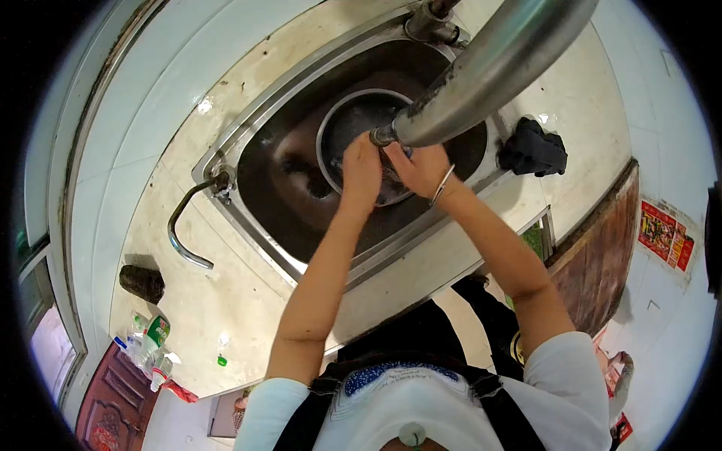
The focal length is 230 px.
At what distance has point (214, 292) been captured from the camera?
42.5 cm

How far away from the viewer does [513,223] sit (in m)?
0.440

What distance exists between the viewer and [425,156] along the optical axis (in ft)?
0.869

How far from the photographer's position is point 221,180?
0.335 m

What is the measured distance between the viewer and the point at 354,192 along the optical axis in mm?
288

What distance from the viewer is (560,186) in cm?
40.2

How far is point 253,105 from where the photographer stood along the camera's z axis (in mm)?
283

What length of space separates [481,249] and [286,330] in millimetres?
284

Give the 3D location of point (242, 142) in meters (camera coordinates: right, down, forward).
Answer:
(-0.217, -0.164, 0.324)

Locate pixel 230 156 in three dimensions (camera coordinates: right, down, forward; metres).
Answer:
(-0.241, -0.144, 0.329)

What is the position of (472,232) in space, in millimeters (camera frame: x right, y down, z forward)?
(136, -9, 290)

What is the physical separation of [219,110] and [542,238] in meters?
0.814

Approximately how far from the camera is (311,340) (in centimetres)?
27.6

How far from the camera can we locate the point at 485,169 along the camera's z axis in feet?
1.259

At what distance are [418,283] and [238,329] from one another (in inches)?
17.50

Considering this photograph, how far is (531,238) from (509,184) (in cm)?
32.5
